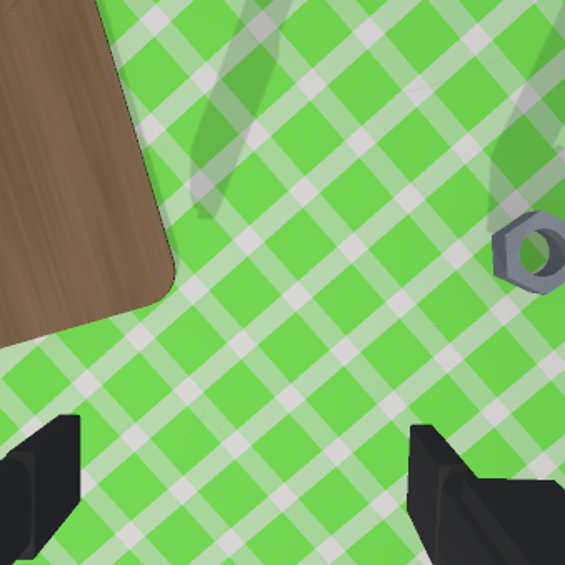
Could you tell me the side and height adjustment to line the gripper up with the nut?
Move the gripper 11.0 cm right and 6.4 cm up.
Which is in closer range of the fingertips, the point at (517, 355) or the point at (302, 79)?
That would be the point at (517, 355).
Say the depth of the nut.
Around 19.5 cm.
